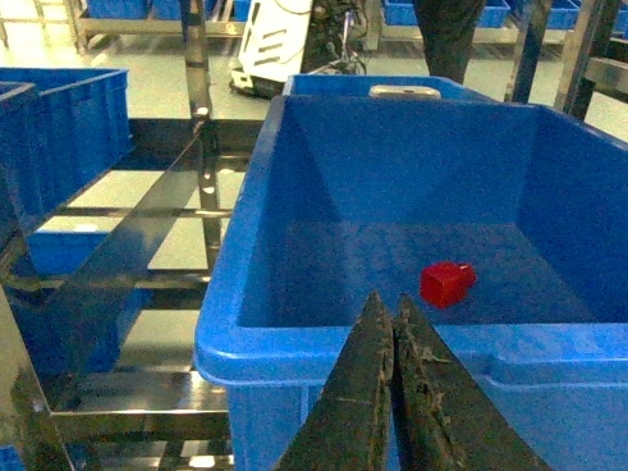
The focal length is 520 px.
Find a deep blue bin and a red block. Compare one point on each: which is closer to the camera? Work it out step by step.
Deep blue bin: pixel (614, 378), depth: about 19.7 cm
Red block: pixel (447, 283), depth: about 50.6 cm
Compare the depths: 19.7 < 50.6
Answer: deep blue bin
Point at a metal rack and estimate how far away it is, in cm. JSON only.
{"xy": [33, 414], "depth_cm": 38.1}
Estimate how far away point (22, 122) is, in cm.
61.0
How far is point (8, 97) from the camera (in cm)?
56.3
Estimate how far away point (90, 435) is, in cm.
39.9
